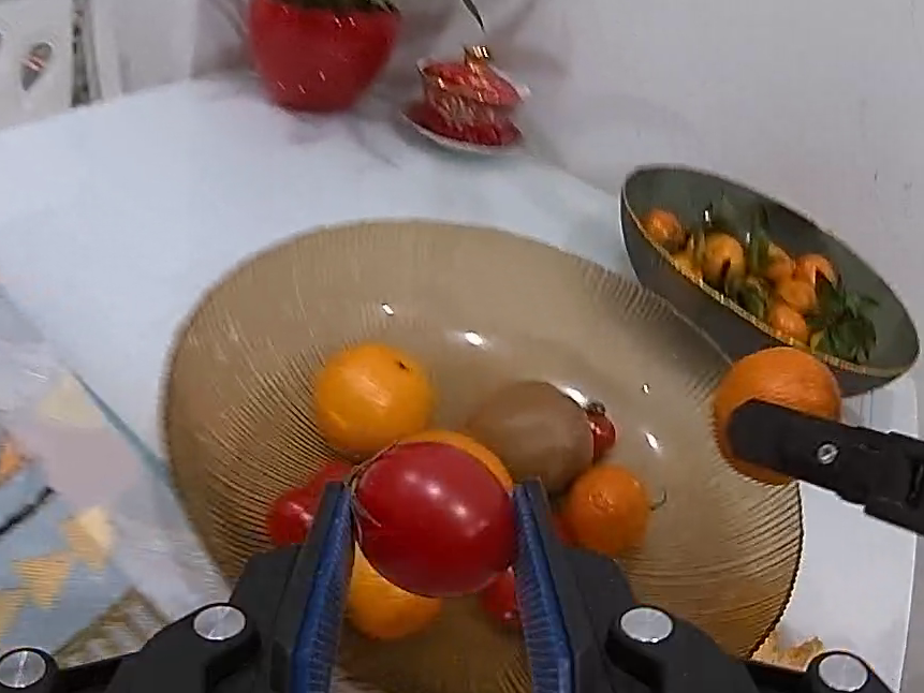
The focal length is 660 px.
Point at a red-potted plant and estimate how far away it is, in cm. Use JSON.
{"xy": [327, 48], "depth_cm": 57.1}
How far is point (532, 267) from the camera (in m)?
0.37
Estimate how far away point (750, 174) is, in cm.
55.7
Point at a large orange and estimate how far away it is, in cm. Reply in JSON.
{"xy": [778, 392], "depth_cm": 18.1}
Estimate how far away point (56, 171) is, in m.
0.46
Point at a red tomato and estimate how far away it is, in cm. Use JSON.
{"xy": [435, 522], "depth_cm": 11.2}
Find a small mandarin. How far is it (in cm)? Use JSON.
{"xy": [606, 510], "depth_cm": 27.1}
